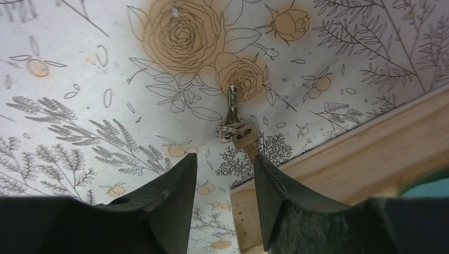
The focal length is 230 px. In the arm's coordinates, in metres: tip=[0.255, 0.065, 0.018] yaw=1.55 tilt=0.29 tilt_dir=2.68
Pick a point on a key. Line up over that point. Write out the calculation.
Key: at (243, 140)
Going straight down, the gripper lands at: (222, 143)
Gap right in the picture ≈ 0.014 m
Gap up in the picture ≈ 0.005 m
Picture right, in the arm's axes = (cos(yaw), sin(yaw)) = (cos(1.55), sin(1.55)) = (0.021, 1.000)
Picture up, in the arm's axes = (-sin(yaw), cos(yaw)) = (-1.000, 0.021)
Move = gap right × picture right + gap up × picture up = 0.014 × (0.021, 1.000) + 0.005 × (-1.000, 0.021) = (-0.005, 0.014) m
New position = tip + move = (0.255, 0.065) + (-0.005, 0.014) = (0.250, 0.079) m
Length of the move = √((-0.005)² + 0.014²) = 0.015 m
Lined up to begin with (within 0.02 m)? 0.015 < 0.02, so yes
